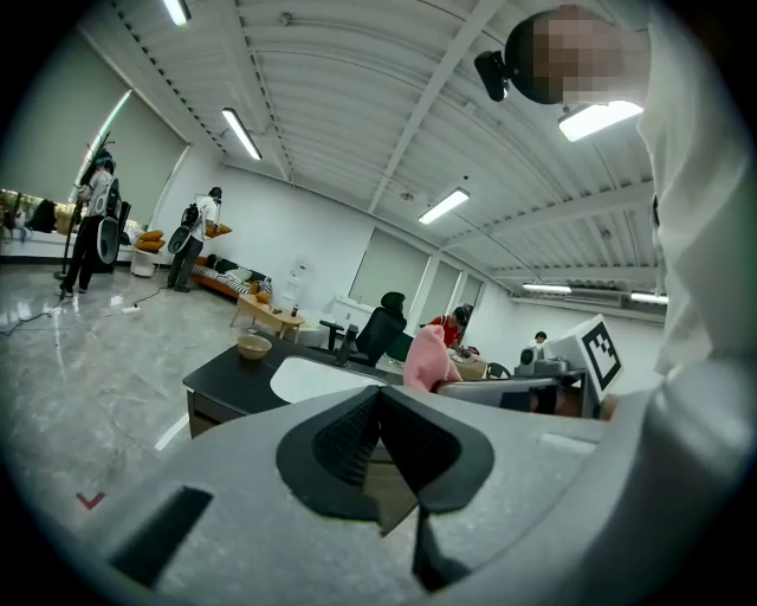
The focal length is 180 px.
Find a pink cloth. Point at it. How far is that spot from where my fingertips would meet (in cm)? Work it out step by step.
Where the fingertips would meet: at (390, 378), depth ≈ 11.0 cm
Pink cloth: at (429, 365), depth ≈ 13.9 cm
Ahead = object depth - fingertip depth = 13.9 - 11.0 = 2.9 cm
Right of the fingertips ≈ 3.5 cm
Down from the fingertips ≈ 0.3 cm
Distance = sqrt(ahead^2 + right^2 + down^2) = sqrt(2.9^2 + 3.5^2 + 0.3^2) = 4.6 cm
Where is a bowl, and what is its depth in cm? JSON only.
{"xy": [251, 350], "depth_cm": 48.1}
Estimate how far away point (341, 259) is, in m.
3.67
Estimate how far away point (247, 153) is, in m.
2.57
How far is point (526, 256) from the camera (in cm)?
288.4
